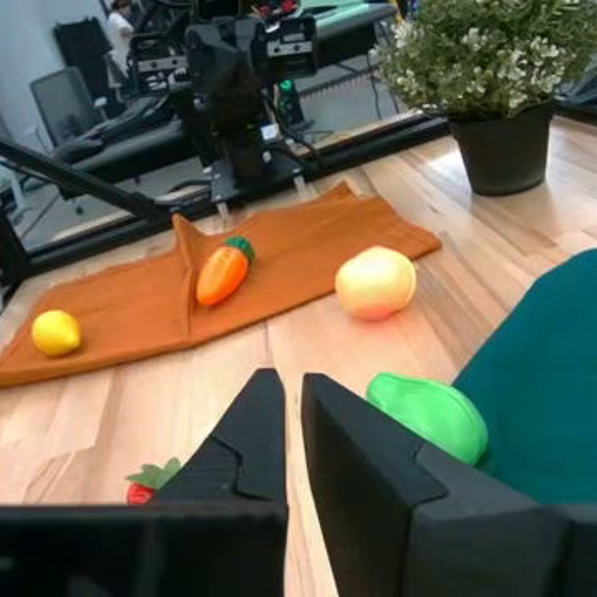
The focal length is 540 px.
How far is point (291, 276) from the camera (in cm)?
50.3
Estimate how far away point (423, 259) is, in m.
0.456
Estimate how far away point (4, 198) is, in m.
0.827
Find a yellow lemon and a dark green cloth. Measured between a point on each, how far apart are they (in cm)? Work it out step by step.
Yellow lemon: at (55, 329), depth ≈ 50.2 cm
Dark green cloth: at (582, 445), depth ≈ 25.0 cm
Gap across the image ≈ 33.0 cm
Depth gap = 50.2 - 25.0 = 25.2 cm
Distance = √(gap across the image² + depth gap²) = √(33.0² + 25.2²) = 41.5 cm
